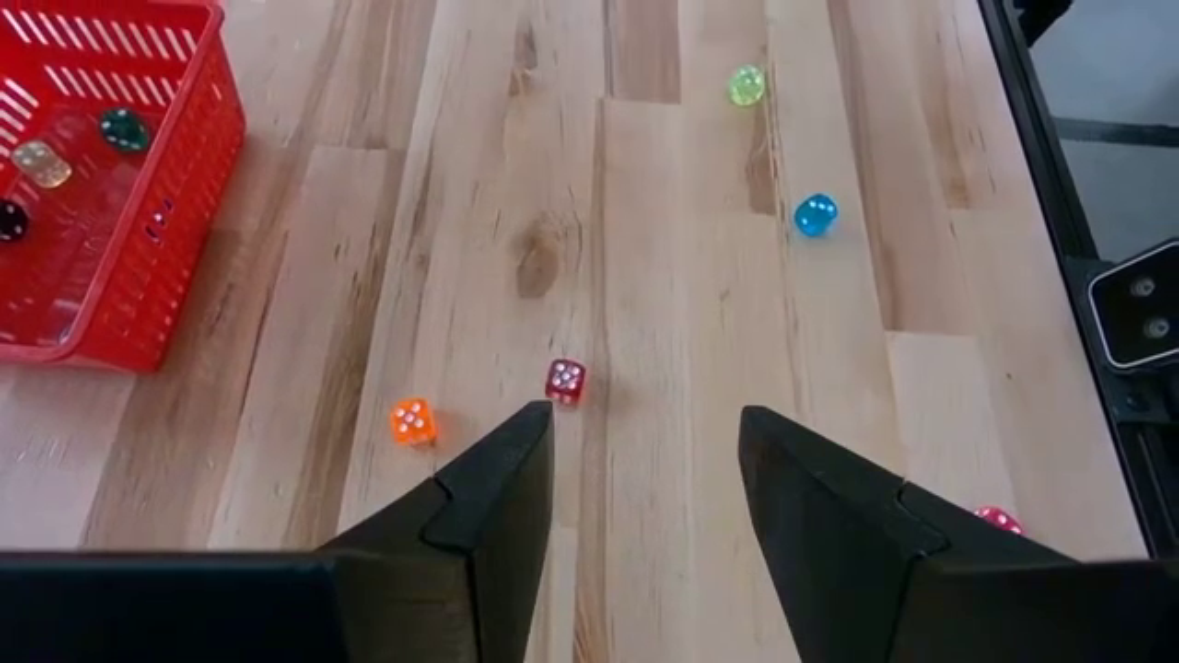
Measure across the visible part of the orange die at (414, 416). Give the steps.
Real size ≈ 1.7 cm
Opposite edges: (414, 398), (414, 444)
Size in the image = 444 - 398 = 46 px
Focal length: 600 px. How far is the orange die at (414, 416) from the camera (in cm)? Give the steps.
Distance = focal length × real size / size in the image = 600 × 1.7 / 46 = 22.2 cm
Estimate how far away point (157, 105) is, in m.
0.27
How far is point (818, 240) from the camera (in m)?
0.28
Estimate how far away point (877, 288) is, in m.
0.28
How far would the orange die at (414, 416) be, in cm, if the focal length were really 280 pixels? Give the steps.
Distance = focal length × real size / size in the image = 280 × 1.7 / 46 = 10.3 cm
